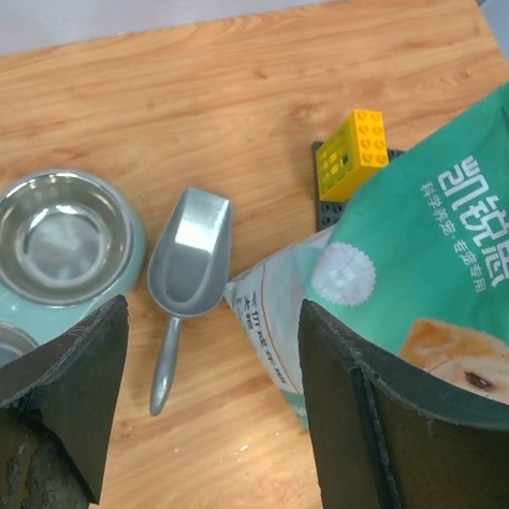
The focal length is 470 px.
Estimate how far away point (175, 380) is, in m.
0.479
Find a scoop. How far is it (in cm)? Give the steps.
Position in the image: (190, 259)
Opposite edges: (150, 399), (211, 193)
Span in the image = sqrt((211 - 150)**2 + (399 - 193)**2) = 215 px
True span ~ 21.9 cm
Depth = focal length * true span / span in the image = 470 * 21.9 / 215 = 47.9 cm
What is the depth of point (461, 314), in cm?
24.1
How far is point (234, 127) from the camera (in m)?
0.563
